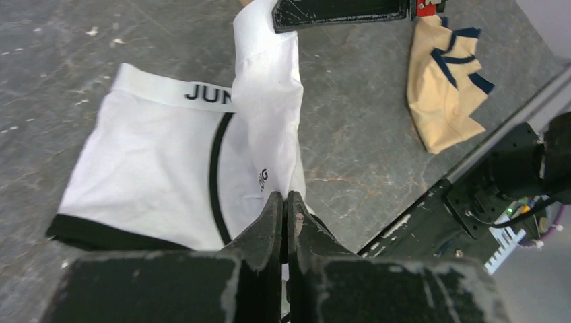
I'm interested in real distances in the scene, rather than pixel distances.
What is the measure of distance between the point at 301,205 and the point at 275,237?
3.4cm

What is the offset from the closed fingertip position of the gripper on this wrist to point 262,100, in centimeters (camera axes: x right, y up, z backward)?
(-1.5, 5.8, -3.6)

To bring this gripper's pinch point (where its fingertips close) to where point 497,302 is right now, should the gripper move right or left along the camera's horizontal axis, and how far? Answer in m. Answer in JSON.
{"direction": "right", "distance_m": 0.024}

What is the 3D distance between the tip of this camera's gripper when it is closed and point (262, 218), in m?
0.04

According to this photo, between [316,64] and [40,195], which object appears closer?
[40,195]

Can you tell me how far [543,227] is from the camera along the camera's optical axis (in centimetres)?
39.8

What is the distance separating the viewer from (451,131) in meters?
0.36

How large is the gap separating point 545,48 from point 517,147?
216 mm

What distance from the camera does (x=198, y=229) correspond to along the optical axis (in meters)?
0.28

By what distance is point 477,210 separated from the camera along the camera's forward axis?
0.36m

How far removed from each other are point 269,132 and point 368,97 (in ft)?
0.76

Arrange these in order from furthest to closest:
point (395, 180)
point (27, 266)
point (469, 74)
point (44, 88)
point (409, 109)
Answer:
point (469, 74) > point (409, 109) > point (395, 180) > point (44, 88) > point (27, 266)

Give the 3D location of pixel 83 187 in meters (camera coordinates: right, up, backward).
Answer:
(-0.188, -0.023, -0.263)

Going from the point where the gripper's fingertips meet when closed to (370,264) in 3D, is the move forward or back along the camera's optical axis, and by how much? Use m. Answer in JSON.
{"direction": "back", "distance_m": 0.116}

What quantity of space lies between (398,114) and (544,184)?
0.17 m

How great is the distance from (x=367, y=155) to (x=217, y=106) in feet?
0.60

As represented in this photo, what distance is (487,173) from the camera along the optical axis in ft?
1.24

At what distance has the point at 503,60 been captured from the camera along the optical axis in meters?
0.45

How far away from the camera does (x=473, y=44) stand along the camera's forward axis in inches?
15.46

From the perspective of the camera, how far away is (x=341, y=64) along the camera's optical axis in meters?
0.37

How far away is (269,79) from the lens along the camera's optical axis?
0.19 meters

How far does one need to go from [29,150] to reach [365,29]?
39.8 cm

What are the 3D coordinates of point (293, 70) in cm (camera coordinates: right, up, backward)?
(0.3, 5.7, -18.0)

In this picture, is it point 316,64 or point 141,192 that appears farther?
point 316,64

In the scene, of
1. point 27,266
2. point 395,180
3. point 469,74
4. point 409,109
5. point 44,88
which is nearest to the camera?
point 27,266

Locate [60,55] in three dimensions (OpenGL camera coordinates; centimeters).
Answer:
(-22.5, 10.5, -28.2)
